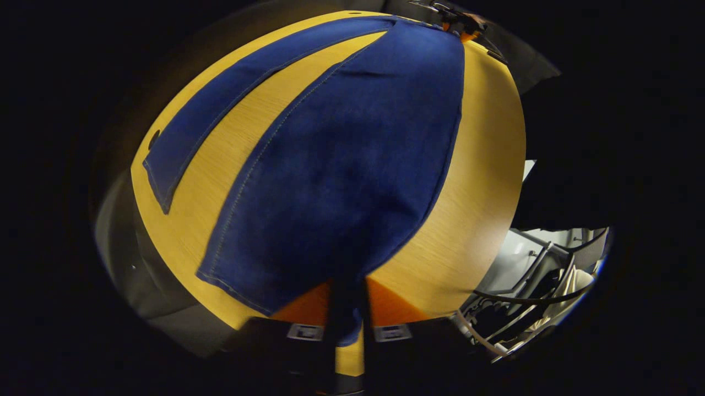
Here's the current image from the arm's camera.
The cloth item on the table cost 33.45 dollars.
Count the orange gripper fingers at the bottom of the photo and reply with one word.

Two

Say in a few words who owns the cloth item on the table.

Can't tell from the photo.

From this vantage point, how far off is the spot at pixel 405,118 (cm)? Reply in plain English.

The spot at pixel 405,118 sits 14.8 centimeters from the camera.

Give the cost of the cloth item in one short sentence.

The cloth item cost 33.45 dollars.

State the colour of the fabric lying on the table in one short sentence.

The fabric is dark blue.

